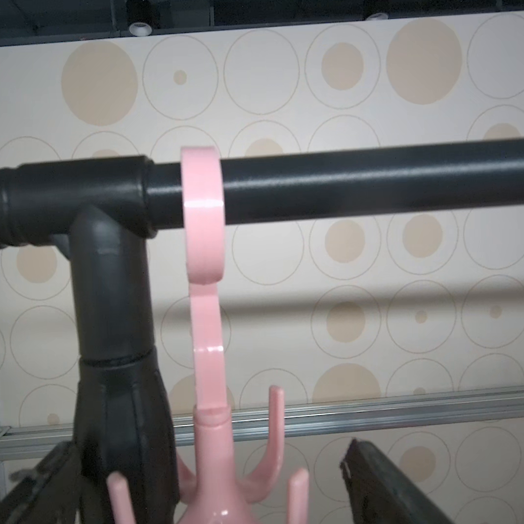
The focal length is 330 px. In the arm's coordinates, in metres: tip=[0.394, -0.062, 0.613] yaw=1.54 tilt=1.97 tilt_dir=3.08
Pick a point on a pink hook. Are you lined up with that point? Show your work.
Pink hook: pixel (217, 496)
Going straight down, the gripper lands at: (215, 456)
Gap right in the image ≈ 0.000 m
Gap up in the image ≈ 0.002 m
Image right, in the arm's axes = (cos(yaw), sin(yaw)) = (cos(1.54), sin(1.54)) = (0.031, 1.000)
Image up, in the arm's axes = (-sin(yaw), cos(yaw)) = (-1.000, 0.031)
Move = gap right × image right + gap up × image up = 0.000 × (0.031, 1.000) + 0.002 × (-1.000, 0.031) = (-0.002, 0.000) m
Goal = tip + move = (0.394, -0.062) + (-0.002, 0.000) = (0.392, -0.062) m
Distance to move = √((-0.002)² + 0.000²) = 0.002 m
Lined up (within 0.02 m)? 0.002 < 0.02, so yes
